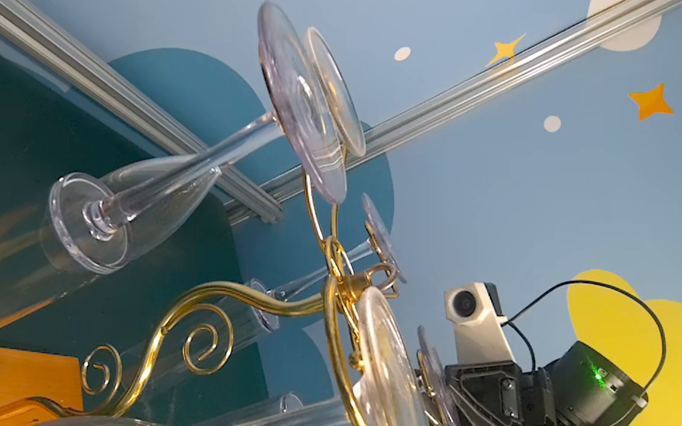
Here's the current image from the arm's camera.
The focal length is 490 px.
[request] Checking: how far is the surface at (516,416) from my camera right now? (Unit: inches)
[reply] The camera is 14.0 in from the surface at (516,416).
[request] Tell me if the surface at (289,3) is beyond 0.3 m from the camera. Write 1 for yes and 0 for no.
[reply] 1
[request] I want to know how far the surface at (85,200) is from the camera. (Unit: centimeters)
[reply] Depth: 20.6 cm.
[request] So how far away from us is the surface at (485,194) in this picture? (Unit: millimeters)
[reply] I'd estimate 823 mm.
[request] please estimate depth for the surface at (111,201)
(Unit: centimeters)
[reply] Somewhere near 21.0 cm.
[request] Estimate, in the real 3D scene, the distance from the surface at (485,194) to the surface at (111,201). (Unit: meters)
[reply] 0.696 m
